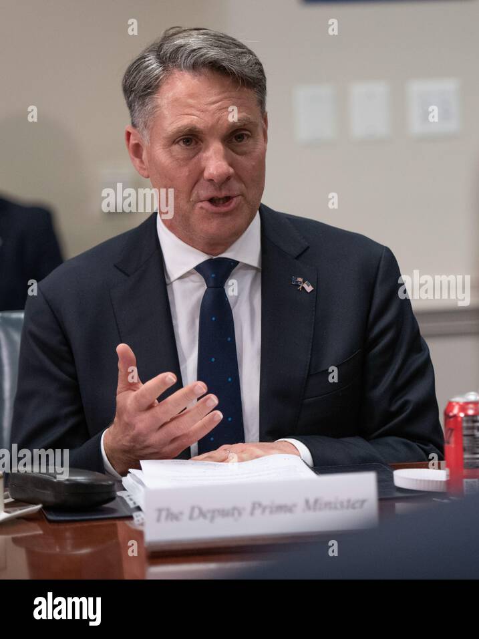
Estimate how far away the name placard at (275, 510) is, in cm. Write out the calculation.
Edges: (144, 521), (379, 504)
Physical size ≈ 24.6 cm
Size in the image = sqrt((379 - 144)^2 + (521 - 504)^2) = 236 px
Focal length ≈ 3810 px
Depth = focal length * physical size / size in the image = 3810 * 24.6 / 236 = 397.1 cm
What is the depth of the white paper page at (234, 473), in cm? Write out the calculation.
Edges: (135, 474), (309, 466)
Physical size ≈ 21.8 cm
Size in the image = sqrt((309 - 135)^2 + (474 - 466)^2) = 174 px
Depth = focal length * physical size / size in the image = 3810 * 21.8 / 174 = 477.3 cm
